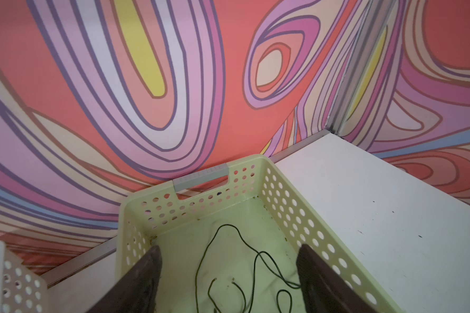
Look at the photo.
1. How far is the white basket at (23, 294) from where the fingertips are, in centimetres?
I estimate 23.6cm.
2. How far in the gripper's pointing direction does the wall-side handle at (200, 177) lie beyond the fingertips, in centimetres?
Approximately 15.0cm.
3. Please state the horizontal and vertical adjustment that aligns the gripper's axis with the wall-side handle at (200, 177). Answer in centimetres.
Aligning the claw with the wall-side handle at (200, 177) in the gripper's own frame takes 3.8cm to the left and 5.0cm down.
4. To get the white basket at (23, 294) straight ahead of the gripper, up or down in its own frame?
To aim directly at the white basket at (23, 294), the end effector must shift, in its own frame, down.
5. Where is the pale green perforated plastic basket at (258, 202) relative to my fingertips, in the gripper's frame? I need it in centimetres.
The gripper should go 5.4cm to the right, 12.3cm down and 18.3cm forward.
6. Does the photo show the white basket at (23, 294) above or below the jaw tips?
The white basket at (23, 294) appears below the jaw tips in the photo.
